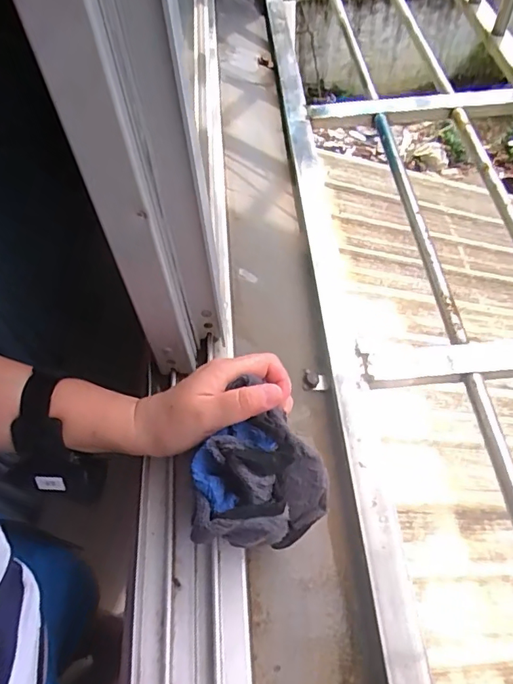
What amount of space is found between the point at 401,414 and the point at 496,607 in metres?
0.593

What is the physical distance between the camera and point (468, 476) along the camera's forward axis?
161.6 centimetres

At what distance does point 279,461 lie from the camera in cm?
34.4

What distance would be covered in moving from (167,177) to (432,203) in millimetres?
2309

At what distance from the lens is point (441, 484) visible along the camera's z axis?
159.9cm

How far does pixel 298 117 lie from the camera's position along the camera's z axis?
0.752 m

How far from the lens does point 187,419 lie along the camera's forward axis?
1.158 ft

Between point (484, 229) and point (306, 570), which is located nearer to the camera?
point (306, 570)

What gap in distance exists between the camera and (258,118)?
77.2 centimetres

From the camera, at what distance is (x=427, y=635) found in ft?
4.025

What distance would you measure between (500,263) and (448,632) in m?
1.563

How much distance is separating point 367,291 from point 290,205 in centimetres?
133.2

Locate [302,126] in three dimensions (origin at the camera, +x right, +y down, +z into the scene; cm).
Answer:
(7.0, -32.5, 76.5)

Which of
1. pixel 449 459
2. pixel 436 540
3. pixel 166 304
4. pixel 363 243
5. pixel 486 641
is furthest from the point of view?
pixel 363 243

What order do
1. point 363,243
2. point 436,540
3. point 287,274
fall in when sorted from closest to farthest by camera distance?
point 287,274
point 436,540
point 363,243

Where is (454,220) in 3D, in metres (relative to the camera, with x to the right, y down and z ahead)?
(0.910, -0.558, 2.326)

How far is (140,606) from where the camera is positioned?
1.157ft

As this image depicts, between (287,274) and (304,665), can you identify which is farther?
(287,274)

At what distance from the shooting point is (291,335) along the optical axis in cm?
54.0

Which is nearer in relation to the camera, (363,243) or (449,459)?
(449,459)

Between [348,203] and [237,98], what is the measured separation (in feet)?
4.846

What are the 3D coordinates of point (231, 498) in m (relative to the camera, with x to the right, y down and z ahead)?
(-0.016, 0.101, 0.326)

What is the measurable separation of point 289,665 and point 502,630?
1265mm
